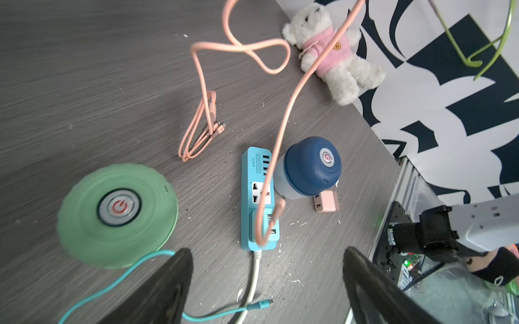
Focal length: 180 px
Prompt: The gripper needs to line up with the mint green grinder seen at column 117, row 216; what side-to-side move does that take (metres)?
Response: 0.115 left

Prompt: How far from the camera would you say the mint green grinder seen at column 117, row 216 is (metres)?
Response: 0.142

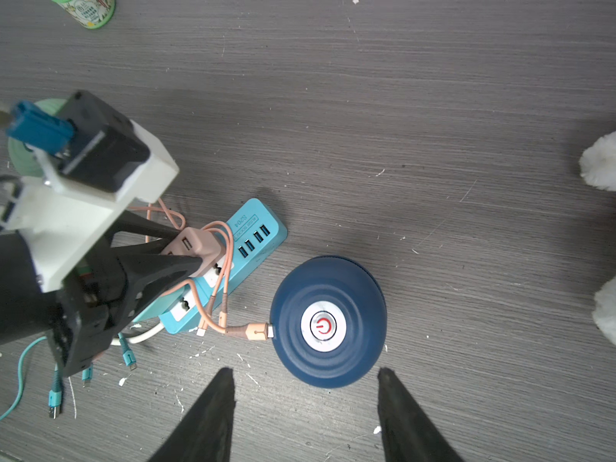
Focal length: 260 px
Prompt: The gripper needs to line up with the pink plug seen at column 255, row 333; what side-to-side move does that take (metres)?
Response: 0.043 left

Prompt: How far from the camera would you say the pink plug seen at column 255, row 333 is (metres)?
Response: 0.176

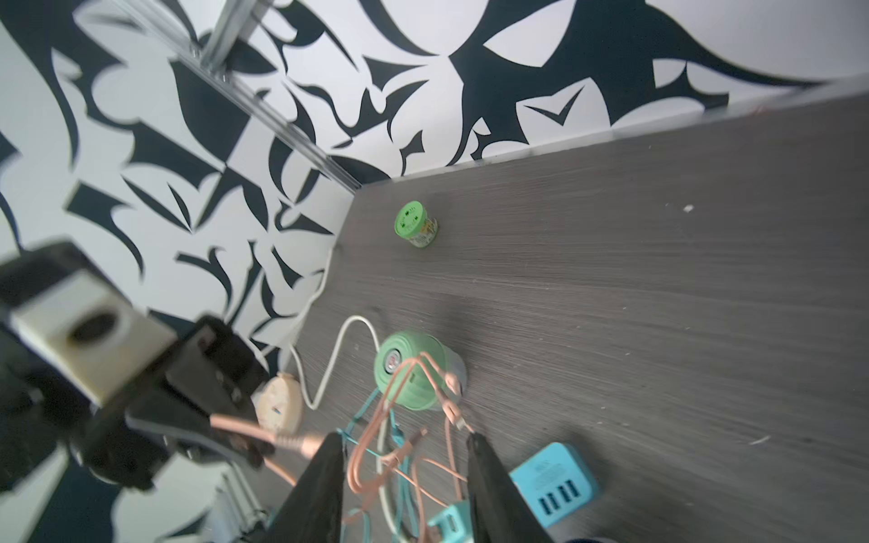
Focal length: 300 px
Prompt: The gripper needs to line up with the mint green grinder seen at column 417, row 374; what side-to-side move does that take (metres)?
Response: 0.003 left

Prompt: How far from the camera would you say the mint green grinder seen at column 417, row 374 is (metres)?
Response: 0.344

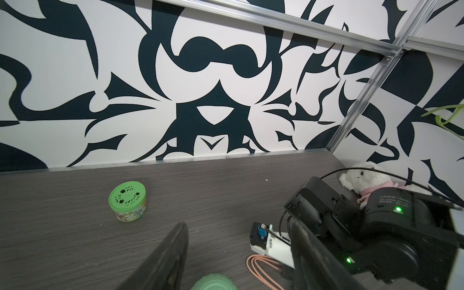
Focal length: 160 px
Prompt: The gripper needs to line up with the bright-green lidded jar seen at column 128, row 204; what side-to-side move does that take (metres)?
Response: 0.226 left

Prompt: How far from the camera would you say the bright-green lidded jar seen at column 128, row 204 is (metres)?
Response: 0.338

